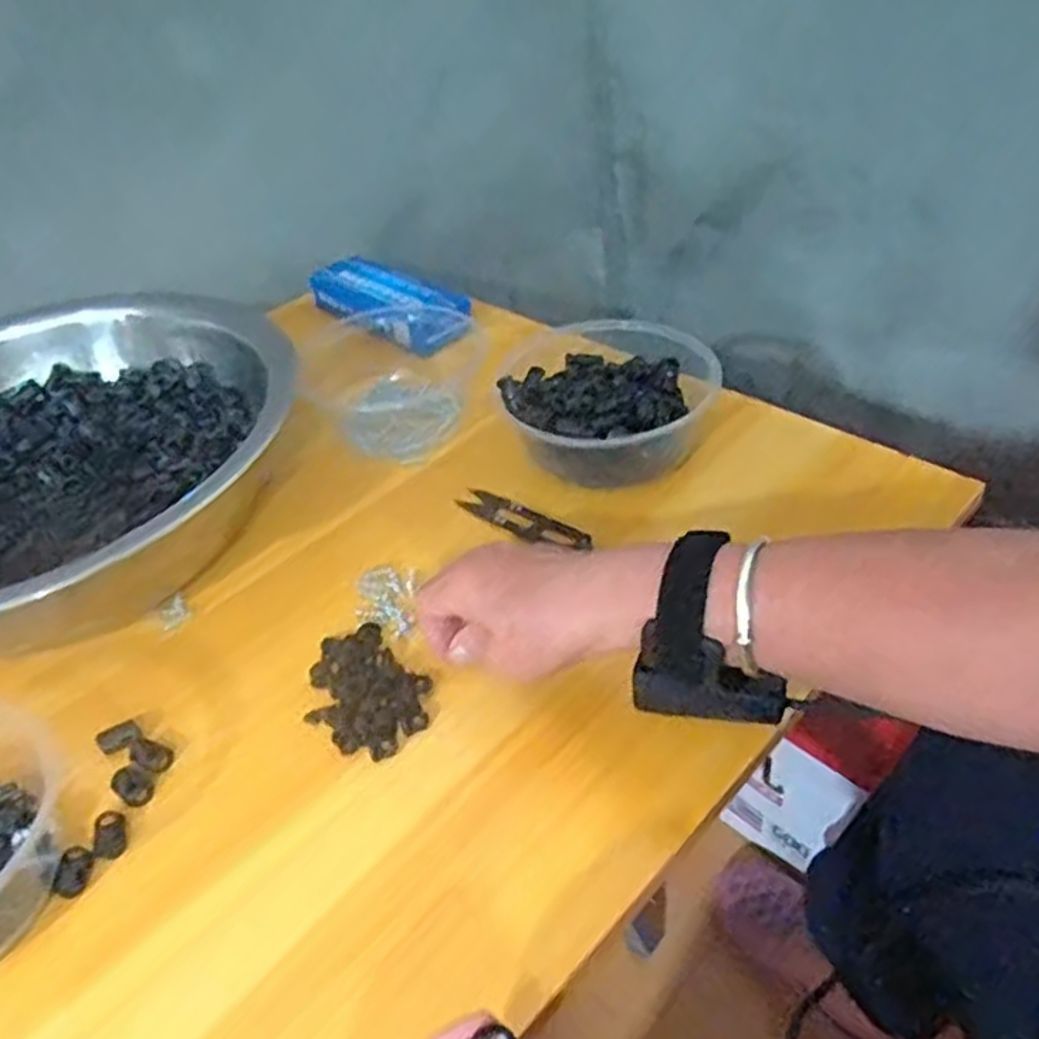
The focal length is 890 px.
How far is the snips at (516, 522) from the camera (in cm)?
54.2
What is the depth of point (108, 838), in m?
0.403
